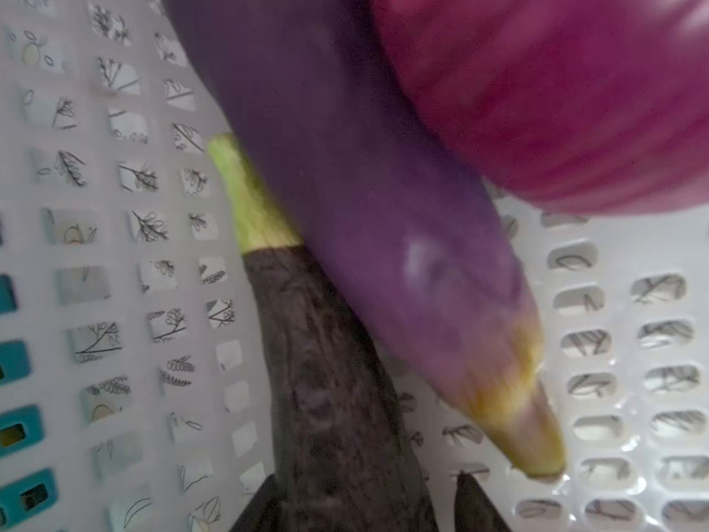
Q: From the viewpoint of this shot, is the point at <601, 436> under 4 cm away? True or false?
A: false
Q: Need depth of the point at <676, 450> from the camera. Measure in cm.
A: ~7.6 cm
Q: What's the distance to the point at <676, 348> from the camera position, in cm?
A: ~7.5 cm
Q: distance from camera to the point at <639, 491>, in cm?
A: ~7.8 cm
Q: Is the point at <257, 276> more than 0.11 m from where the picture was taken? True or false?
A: false
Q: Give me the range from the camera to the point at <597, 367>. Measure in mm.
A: ~80 mm
